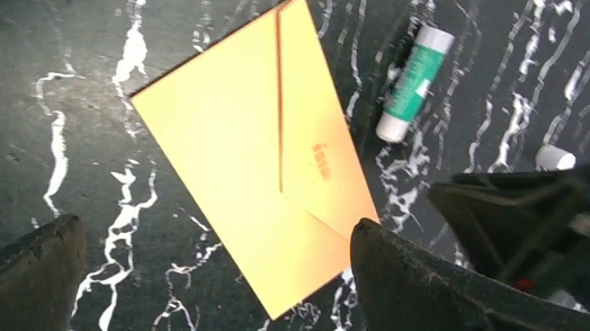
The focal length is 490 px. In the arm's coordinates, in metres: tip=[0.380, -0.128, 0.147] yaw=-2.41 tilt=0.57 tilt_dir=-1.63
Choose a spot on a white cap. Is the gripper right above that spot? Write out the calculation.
White cap: at (392, 126)
Where the gripper would land: (116, 95)
Offset right in the picture ≈ 0.174 m
Offset up in the picture ≈ -0.040 m
Picture right, in the arm's axes = (cos(yaw), sin(yaw)) = (cos(-2.41), sin(-2.41)) = (-0.744, -0.668)
Picture up, in the arm's axes = (-sin(yaw), cos(yaw)) = (0.668, -0.744)
Move = offset right × picture right + offset up × picture up = 0.174 × (-0.744, -0.668) + (-0.040) × (0.668, -0.744) = (-0.156, -0.086) m
Goal = tip + move = (0.380, -0.128) + (-0.156, -0.086) = (0.224, -0.214) m
Distance to move = √((-0.156)² + (-0.086)²) = 0.178 m
Lined up (within 0.02 m)? 0.178 ≥ 0.02, so no
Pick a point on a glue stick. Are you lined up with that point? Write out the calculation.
Glue stick: at (432, 44)
Where the gripper would land: (116, 95)
Offset right in the picture ≈ 0.193 m
Offset up in the picture ≈ 0.012 m
Picture right, in the arm's axes = (cos(yaw), sin(yaw)) = (cos(-2.41), sin(-2.41)) = (-0.744, -0.668)
Picture up, in the arm's axes = (-sin(yaw), cos(yaw)) = (0.668, -0.744)
Move = offset right × picture right + offset up × picture up = 0.193 × (-0.744, -0.668) + 0.012 × (0.668, -0.744) = (-0.136, -0.138) m
Goal = tip + move = (0.380, -0.128) + (-0.136, -0.138) = (0.244, -0.266) m
Distance to move = √((-0.136)² + (-0.138)²) = 0.194 m
Lined up (within 0.02 m)? 0.194 ≥ 0.02, so no
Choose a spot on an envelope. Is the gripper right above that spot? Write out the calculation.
Envelope: at (240, 112)
Where the gripper would land: (116, 95)
Offset right in the picture ≈ 0.070 m
Offset up in the picture ≈ -0.020 m
Picture right, in the arm's axes = (cos(yaw), sin(yaw)) = (cos(-2.41), sin(-2.41)) = (-0.744, -0.668)
Picture up, in the arm's axes = (-sin(yaw), cos(yaw)) = (0.668, -0.744)
Move = offset right × picture right + offset up × picture up = 0.070 × (-0.744, -0.668) + (-0.020) × (0.668, -0.744) = (-0.065, -0.032) m
Goal = tip + move = (0.380, -0.128) + (-0.065, -0.032) = (0.315, -0.160) m
Distance to move = √((-0.065)² + (-0.032)²) = 0.072 m
Lined up (within 0.02 m)? 0.072 ≥ 0.02, so no
